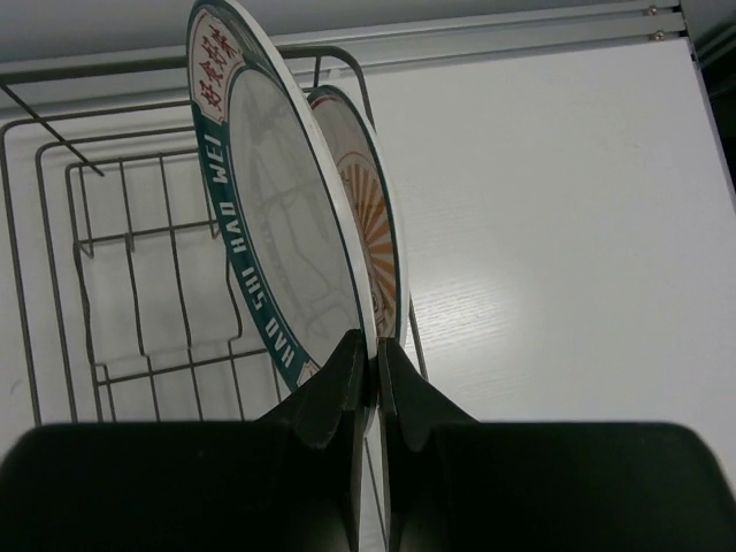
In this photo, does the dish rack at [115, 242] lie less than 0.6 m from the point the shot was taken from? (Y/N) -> Y
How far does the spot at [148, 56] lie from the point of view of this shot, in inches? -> about 15.5 in
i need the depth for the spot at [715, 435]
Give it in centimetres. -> about 44.0 cm
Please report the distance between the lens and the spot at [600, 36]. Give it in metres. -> about 0.487 m
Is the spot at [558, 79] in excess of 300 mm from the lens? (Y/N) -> Y
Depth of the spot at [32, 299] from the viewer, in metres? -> about 0.353 m
